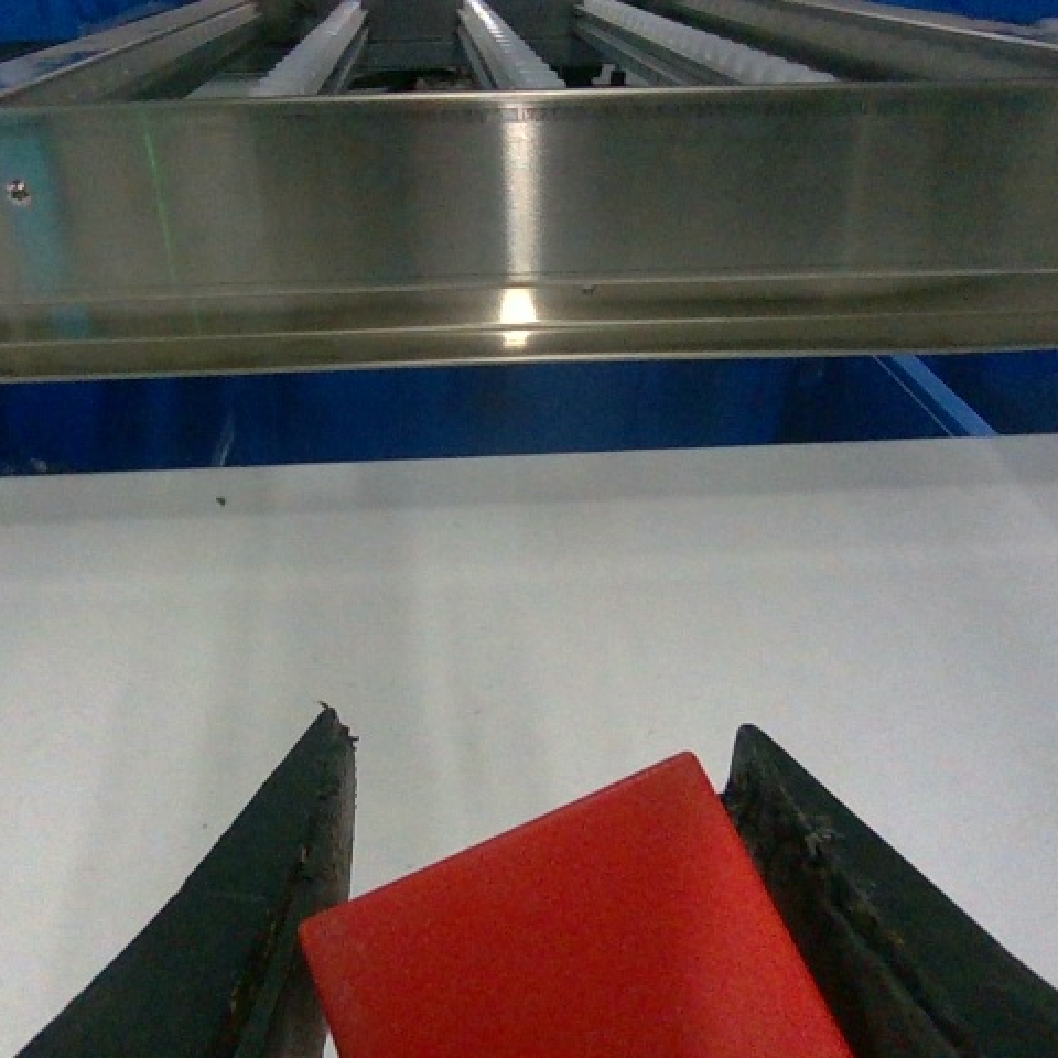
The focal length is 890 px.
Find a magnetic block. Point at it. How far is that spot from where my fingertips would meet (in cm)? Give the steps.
Where the fingertips would meet: at (542, 749), depth ≈ 10.1 cm
Magnetic block: at (918, 981), depth ≈ 6.4 cm
Forward = object depth − fingertip depth = 6.4 − 10.1 = -3.7 cm
Right of the fingertips ≈ 2.4 cm
Down from the fingertips ≈ 0.9 cm
Total distance = √(forward² + right² + down²) = √((-3.7)² + 2.4² + 0.9²) = 4.5 cm
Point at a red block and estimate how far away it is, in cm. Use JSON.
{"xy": [613, 926], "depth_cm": 6.6}
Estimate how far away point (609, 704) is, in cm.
33.5
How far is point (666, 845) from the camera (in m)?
0.071
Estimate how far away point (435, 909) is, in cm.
6.9
